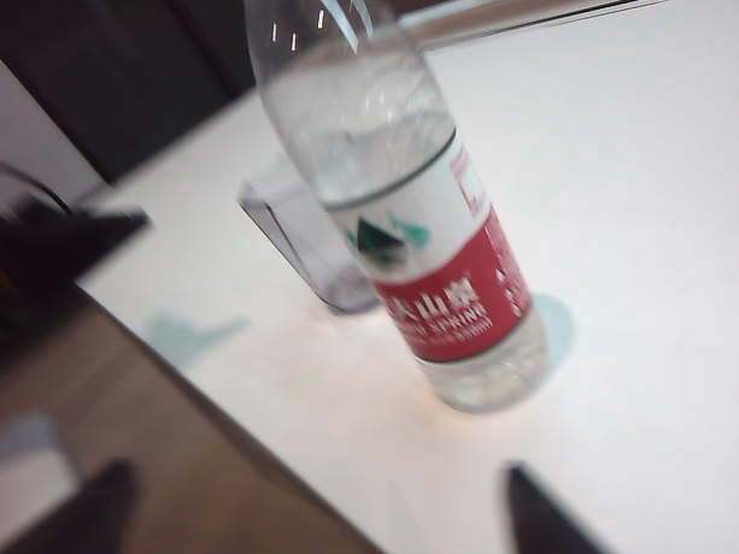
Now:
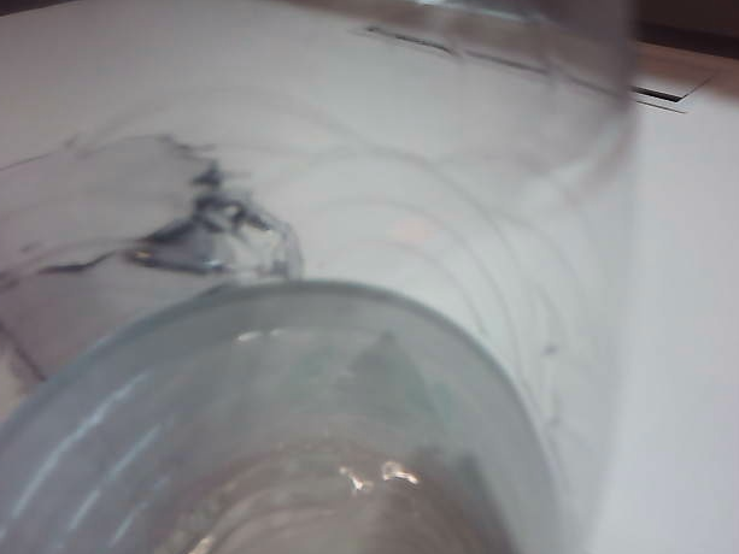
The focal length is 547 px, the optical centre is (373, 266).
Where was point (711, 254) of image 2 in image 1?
[682, 83]
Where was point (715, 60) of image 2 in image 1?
out of view
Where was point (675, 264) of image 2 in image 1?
[656, 99]
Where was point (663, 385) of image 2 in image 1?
[647, 166]
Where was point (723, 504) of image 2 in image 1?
[684, 205]
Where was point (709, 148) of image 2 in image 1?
[683, 15]
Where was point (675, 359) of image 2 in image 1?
[655, 150]
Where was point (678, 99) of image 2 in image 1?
out of view
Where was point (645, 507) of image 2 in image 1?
[635, 224]
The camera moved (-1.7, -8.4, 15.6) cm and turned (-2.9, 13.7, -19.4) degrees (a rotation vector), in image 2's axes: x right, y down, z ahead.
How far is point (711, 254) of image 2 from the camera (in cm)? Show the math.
In image 1: (682, 83)
Lens distortion: small
With the camera's turn undone = (682, 83) rotated by (2.9, -13.7, 19.4) degrees = (574, 156)
Parallax in x = 574 − 711 = -137 px
Pixels from centre = 574 − 373 = 201 px
Depth = (focal length × move right − pixels from centre × move ahead) / parallax = (547 × (-1.7) − 201 × 15.6) / (-137) = (-929.9 − 3135.6) / (-137) = -4065.5 / (-137) = 29.7 cm
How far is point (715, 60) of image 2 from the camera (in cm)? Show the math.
In image 1: out of view, so can't triangulate
Estimated depth ≈ 52.7 cm
